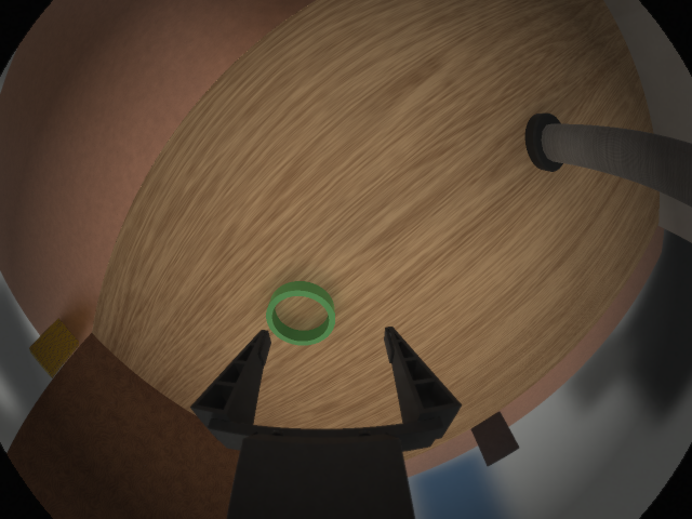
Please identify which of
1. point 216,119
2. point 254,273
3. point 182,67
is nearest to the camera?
point 216,119

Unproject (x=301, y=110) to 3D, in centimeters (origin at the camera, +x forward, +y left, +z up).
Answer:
(23.0, 4.9, 16.3)

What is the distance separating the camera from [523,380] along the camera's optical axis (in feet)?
1.627

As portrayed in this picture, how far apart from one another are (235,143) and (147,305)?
1.007 feet

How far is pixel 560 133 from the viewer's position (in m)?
0.196

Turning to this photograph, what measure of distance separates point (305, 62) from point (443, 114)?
172mm

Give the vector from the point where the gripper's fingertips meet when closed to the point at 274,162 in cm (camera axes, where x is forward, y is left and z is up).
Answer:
(9.7, 6.8, 16.0)

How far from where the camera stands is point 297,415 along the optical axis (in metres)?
0.445

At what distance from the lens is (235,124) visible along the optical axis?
228 mm

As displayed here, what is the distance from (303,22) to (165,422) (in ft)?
2.666

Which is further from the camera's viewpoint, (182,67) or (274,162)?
(182,67)

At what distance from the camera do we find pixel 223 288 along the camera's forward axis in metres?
0.309

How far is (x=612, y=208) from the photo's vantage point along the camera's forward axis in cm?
30.6

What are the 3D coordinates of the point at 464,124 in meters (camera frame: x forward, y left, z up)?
(0.245, -0.147, 0.167)

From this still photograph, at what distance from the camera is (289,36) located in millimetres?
189

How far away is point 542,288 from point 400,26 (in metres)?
0.490

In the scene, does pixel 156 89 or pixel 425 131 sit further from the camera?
pixel 156 89

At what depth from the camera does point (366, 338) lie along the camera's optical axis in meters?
0.362

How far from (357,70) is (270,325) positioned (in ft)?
1.101

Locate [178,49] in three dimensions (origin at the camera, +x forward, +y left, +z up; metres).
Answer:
(0.723, 0.891, 1.122)

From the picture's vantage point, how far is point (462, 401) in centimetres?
48.4

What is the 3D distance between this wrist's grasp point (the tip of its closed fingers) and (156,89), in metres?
1.548

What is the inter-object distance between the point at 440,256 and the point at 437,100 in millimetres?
205

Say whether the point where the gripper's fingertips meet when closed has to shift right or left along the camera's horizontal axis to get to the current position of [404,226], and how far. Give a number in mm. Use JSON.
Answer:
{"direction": "right", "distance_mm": 86}

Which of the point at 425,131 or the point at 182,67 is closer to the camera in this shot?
the point at 425,131

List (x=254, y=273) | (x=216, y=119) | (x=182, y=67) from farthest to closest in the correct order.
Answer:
1. (x=182, y=67)
2. (x=254, y=273)
3. (x=216, y=119)
